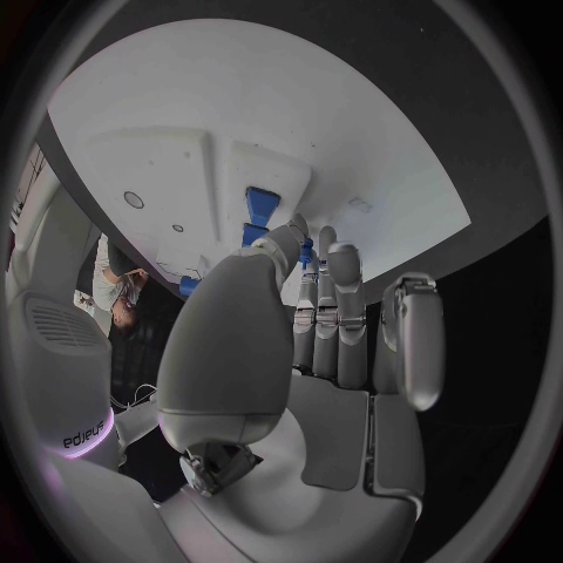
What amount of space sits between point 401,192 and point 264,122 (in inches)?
4.00

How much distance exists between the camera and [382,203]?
0.347 feet

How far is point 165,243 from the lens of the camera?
0.592 feet

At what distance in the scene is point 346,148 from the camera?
0.252ft

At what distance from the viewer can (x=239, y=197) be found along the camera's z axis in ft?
0.349

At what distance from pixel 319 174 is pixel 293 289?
22.0cm

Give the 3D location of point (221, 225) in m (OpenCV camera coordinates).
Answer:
(-0.063, -0.046, 0.150)

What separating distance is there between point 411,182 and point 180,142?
0.151 meters

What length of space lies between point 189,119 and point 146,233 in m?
0.149

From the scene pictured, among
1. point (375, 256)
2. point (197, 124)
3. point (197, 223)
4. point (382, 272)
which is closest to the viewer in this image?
point (197, 124)

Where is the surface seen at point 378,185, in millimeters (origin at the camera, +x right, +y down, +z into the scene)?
(66, -55, 94)

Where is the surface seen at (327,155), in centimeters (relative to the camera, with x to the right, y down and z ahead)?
(2.6, -6.1, 8.3)

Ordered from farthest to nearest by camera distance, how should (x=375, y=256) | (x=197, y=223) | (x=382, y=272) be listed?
(x=382, y=272) > (x=375, y=256) > (x=197, y=223)

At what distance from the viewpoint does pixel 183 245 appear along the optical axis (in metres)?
0.184

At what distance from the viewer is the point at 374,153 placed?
7.5cm

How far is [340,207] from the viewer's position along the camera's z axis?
4.62 inches

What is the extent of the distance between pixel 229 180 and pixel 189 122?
0.040 meters

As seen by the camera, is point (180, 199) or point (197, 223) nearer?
point (180, 199)

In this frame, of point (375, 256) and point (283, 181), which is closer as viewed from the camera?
point (283, 181)

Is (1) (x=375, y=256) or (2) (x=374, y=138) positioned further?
(1) (x=375, y=256)

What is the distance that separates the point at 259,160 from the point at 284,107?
1.10 inches

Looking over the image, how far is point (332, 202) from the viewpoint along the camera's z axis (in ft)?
0.374

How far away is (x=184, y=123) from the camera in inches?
2.54
